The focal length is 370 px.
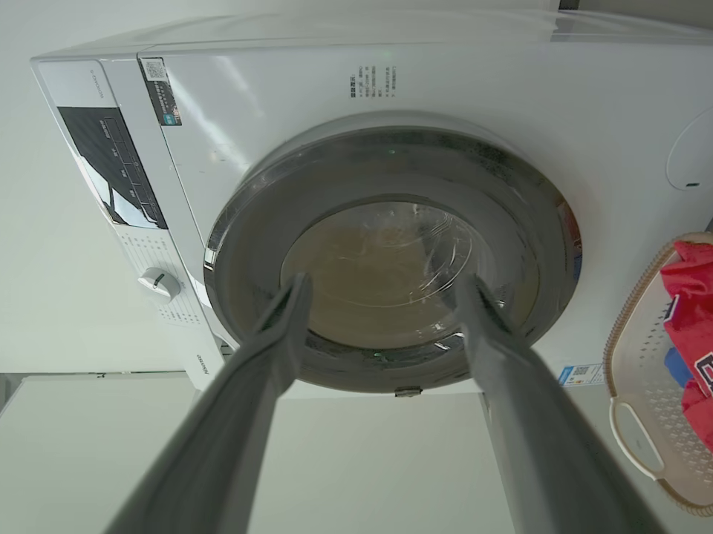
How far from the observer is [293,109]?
0.387 metres

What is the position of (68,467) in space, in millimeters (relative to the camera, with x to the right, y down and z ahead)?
(-1049, 733, 1355)

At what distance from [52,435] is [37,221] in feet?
2.885

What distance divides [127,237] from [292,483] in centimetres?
103.1

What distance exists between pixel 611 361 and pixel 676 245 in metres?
0.226

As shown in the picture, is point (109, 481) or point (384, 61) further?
point (109, 481)

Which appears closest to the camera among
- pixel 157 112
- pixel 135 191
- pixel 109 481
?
pixel 157 112

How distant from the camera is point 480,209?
407mm

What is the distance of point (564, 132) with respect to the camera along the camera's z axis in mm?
395

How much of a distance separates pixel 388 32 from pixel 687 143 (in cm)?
37.8

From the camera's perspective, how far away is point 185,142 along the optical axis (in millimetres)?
415

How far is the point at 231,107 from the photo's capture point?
387mm

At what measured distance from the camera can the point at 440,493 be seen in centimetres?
120.8

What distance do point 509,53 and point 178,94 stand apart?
13.35 inches

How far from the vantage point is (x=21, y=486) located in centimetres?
130.5

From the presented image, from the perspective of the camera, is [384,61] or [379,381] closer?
[384,61]

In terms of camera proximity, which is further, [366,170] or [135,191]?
[135,191]

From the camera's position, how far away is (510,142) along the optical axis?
403 millimetres

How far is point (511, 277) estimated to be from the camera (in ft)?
1.580

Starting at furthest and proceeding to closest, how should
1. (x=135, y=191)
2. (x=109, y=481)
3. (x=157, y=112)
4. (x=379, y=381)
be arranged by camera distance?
(x=109, y=481), (x=379, y=381), (x=135, y=191), (x=157, y=112)

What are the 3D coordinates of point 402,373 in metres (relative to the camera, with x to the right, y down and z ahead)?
(0.081, 0.187, 0.643)

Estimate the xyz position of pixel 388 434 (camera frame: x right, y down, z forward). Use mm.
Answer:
(117, 627, 1372)

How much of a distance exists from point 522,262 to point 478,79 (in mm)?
224
